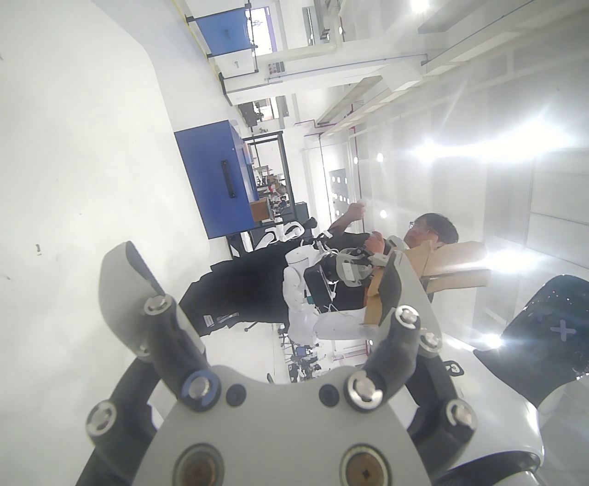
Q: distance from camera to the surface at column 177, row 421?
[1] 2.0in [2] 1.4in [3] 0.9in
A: 1
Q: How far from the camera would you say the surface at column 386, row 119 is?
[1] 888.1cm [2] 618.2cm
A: 2
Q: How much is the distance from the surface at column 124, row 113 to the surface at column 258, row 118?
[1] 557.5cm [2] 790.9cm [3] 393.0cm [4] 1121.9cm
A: 2
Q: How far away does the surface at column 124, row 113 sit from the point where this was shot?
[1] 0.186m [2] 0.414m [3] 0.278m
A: 2
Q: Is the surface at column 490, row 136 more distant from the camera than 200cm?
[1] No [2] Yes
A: 2
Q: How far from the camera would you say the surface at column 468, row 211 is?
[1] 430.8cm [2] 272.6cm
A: 1
